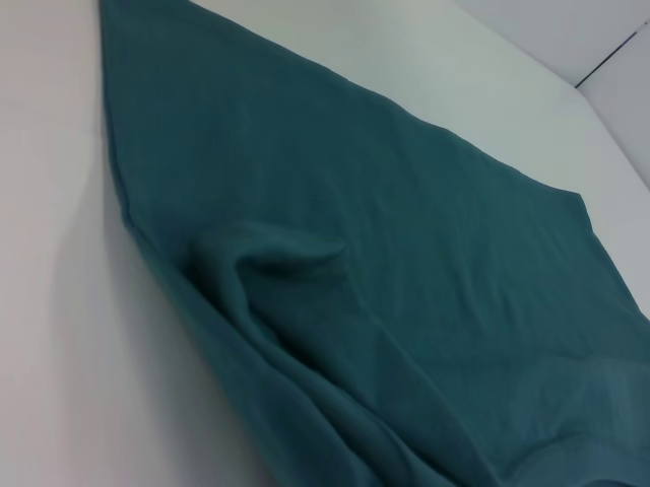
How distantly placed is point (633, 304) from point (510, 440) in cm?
30.2

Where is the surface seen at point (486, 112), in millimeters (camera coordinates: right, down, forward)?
(186, -149, 684)

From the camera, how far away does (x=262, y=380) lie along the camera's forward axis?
0.26m

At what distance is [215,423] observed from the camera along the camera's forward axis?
0.790ft

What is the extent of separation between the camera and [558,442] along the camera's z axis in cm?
36.7

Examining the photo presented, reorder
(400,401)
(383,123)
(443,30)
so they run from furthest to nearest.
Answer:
(443,30), (383,123), (400,401)

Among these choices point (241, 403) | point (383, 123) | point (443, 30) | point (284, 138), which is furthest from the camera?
point (443, 30)

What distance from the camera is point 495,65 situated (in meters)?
0.82

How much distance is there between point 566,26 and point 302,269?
813mm

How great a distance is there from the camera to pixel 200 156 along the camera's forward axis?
0.33m

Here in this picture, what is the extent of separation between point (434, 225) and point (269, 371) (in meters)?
0.22

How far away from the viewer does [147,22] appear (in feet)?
1.25

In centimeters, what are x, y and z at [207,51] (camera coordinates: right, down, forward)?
(-7.1, -12.7, 40.2)

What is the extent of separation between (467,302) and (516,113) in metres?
0.42

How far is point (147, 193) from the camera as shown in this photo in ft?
0.96

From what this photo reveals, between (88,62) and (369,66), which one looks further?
(369,66)

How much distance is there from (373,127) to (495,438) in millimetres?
251

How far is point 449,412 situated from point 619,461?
0.509ft

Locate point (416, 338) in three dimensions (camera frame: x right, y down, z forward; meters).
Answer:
(0.056, 0.051, 0.349)

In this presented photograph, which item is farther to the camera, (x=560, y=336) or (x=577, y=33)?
(x=577, y=33)

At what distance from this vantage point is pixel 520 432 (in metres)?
0.35

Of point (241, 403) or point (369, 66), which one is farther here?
point (369, 66)

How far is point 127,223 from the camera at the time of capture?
276mm
